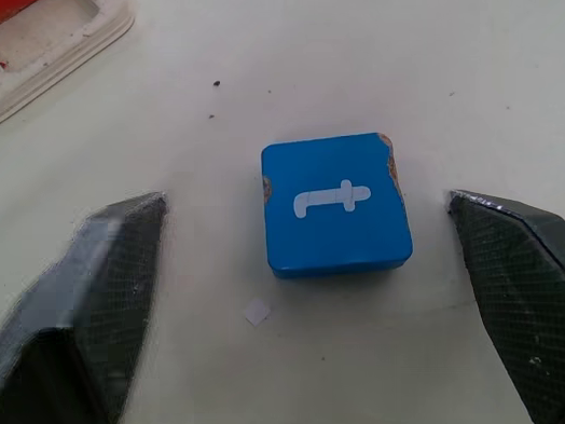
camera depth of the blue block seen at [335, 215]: 90 mm.
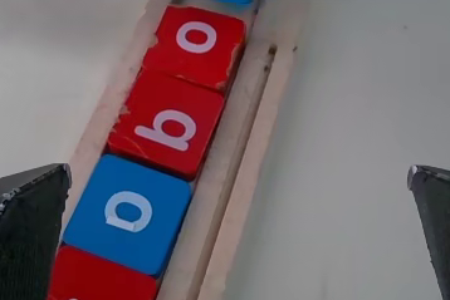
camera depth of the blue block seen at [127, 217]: 148 mm.
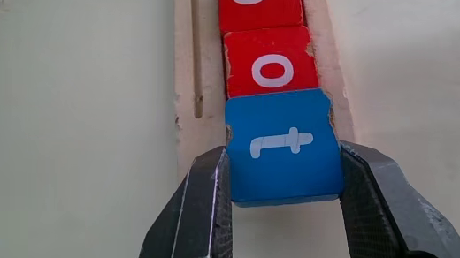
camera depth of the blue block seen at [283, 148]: 94 mm.
